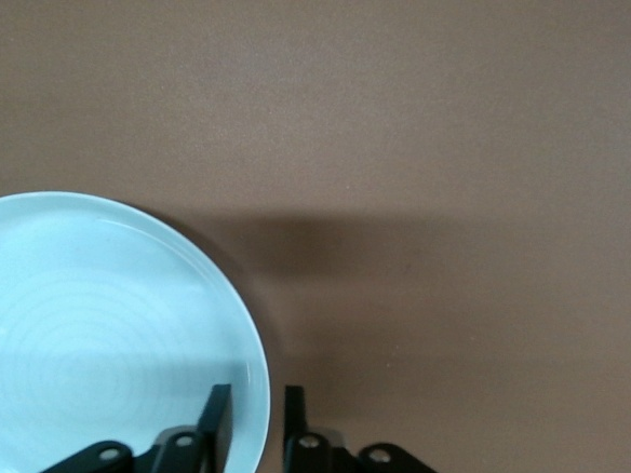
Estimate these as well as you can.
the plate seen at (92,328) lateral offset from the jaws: Left 0.085 metres
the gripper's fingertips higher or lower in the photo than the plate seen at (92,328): Lower
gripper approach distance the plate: 0.044 metres
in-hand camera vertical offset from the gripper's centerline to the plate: Up 0.022 metres
